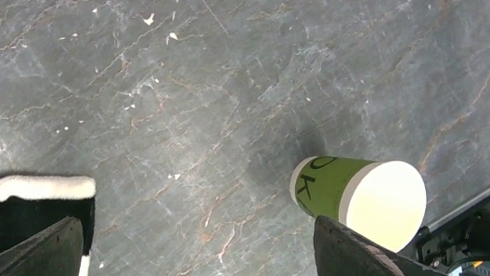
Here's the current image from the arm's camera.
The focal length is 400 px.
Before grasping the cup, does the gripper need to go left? No.
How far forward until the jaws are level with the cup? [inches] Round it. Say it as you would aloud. Five inches.
